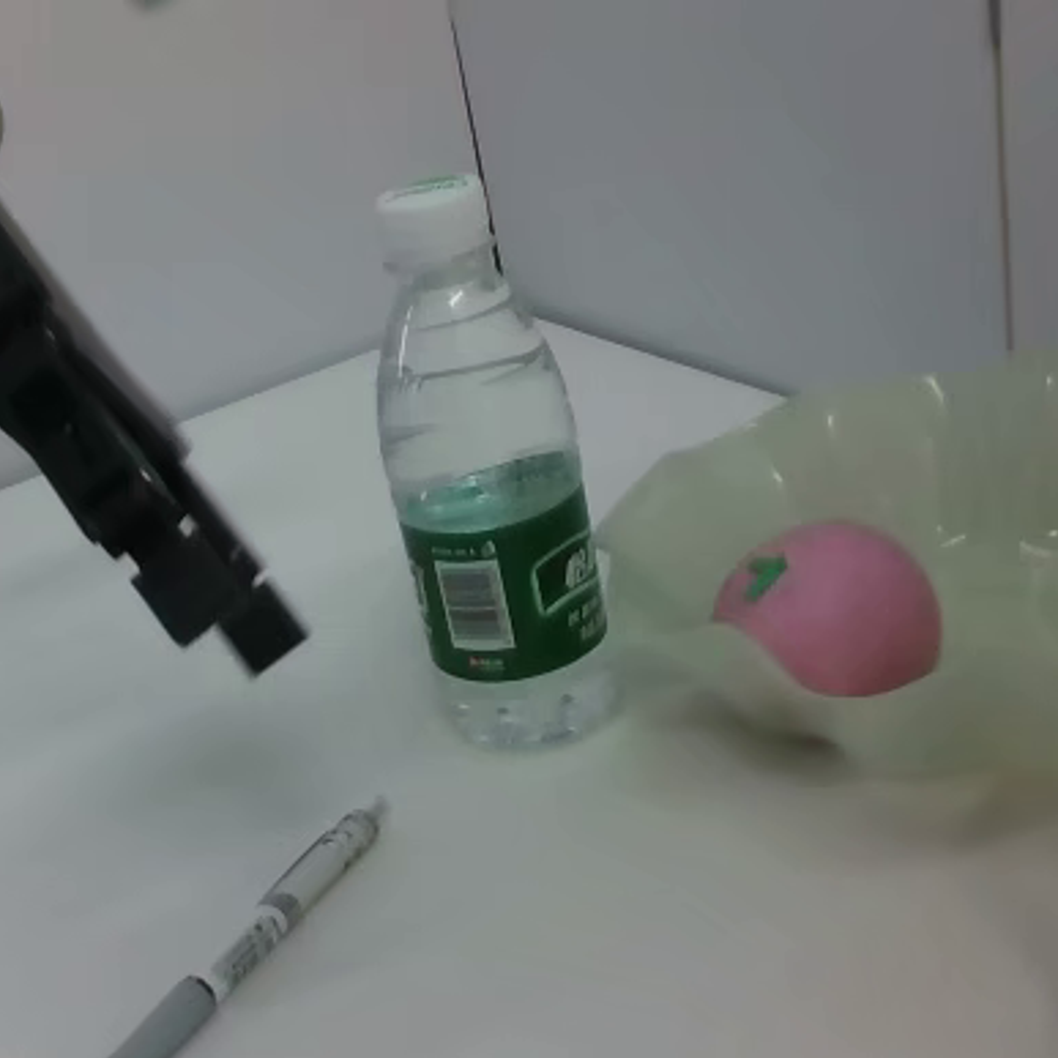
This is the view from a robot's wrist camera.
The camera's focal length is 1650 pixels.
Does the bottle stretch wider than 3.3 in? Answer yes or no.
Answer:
No.
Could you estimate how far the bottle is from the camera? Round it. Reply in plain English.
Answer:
About 19 in.
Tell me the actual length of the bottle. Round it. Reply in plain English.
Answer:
It's 7 in long.
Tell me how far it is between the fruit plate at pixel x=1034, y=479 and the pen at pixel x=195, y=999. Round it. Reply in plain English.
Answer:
I get 13 in.
